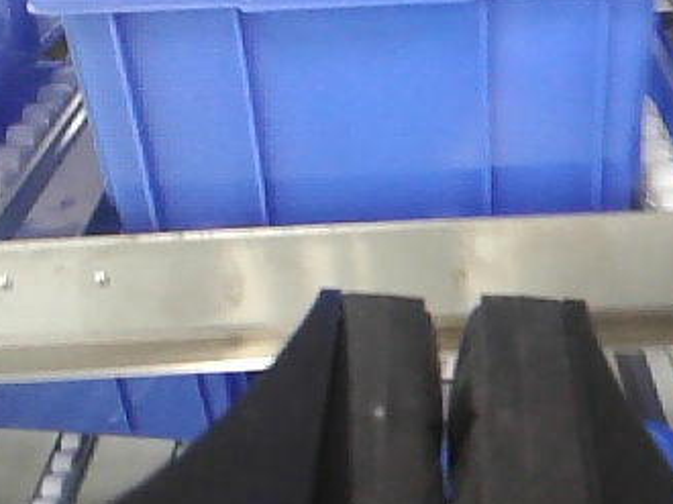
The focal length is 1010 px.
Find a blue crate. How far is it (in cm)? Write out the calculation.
Position in the image: (260, 94)
Edge pixels: (67, 32), (652, 6)
Apparent size = sqrt((652 - 67)^2 + (32 - 6)^2) = 586 px
Physical size: about 31.4 cm
Depth = focal length * physical size / apparent size = 1010 * 31.4 / 586 = 54.1 cm
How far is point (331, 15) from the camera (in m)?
0.54
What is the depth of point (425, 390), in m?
0.10
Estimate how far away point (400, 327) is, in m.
0.12
